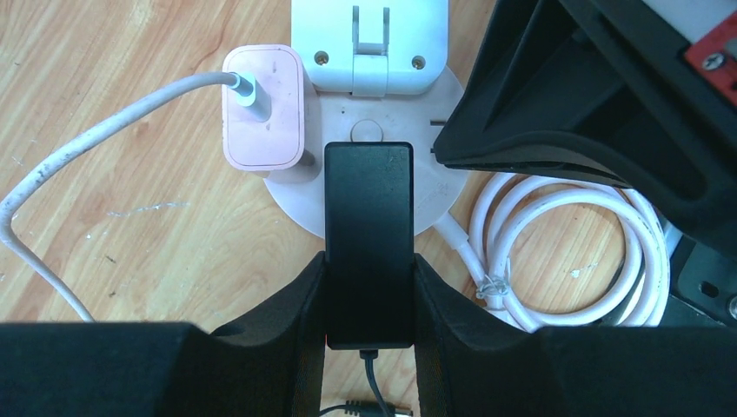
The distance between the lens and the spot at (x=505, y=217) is 19.2 cm.
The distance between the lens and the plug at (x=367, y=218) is 12.4 cm.
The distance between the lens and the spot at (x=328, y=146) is 12.4 cm.
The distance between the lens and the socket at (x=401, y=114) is 17.1 cm.
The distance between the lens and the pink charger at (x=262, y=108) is 11.9 cm.
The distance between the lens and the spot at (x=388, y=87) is 15.8 cm.
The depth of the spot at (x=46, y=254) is 19.9 cm.
